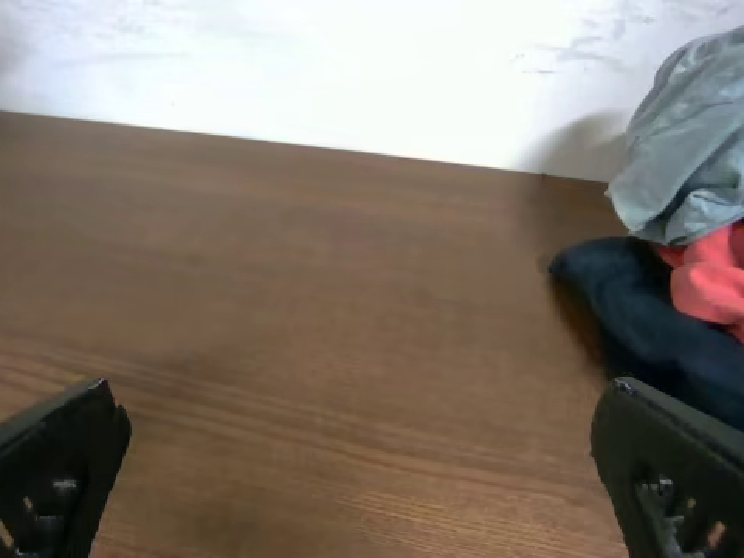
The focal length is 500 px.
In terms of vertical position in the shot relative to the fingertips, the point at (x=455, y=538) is further down.
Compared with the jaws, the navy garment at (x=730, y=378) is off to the right.
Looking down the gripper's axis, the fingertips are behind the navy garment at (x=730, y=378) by 144 mm.
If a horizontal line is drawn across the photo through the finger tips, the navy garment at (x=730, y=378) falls above it.
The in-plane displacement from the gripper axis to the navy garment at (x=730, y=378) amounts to 194 mm right and 85 mm down.
